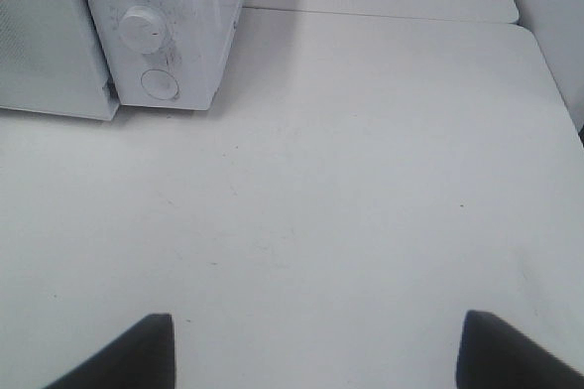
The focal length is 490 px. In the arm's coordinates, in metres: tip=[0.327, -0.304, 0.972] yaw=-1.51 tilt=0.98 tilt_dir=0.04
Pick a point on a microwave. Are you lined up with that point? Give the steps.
Microwave: at (168, 51)
Going straight down, the gripper lands: below the picture
Gap right in the picture ≈ -0.125 m
Gap up in the picture ≈ 0.353 m
Picture right, in the arm's axes = (cos(yaw), sin(yaw)) = (cos(-1.51), sin(-1.51)) = (0.061, -0.998)
Picture up, in the arm's axes = (-sin(yaw), cos(yaw)) = (0.998, 0.061)
Move = gap right × picture right + gap up × picture up = -0.125 × (0.061, -0.998) + 0.353 × (0.998, 0.061) = (0.345, 0.146) m
Target = tip + move = (0.327, -0.304) + (0.345, 0.146) = (0.672, -0.158) m
Distance to move = √(0.345² + 0.146²) = 0.375 m
Lined up (within 0.02 m)? 0.375 ≥ 0.02, so no
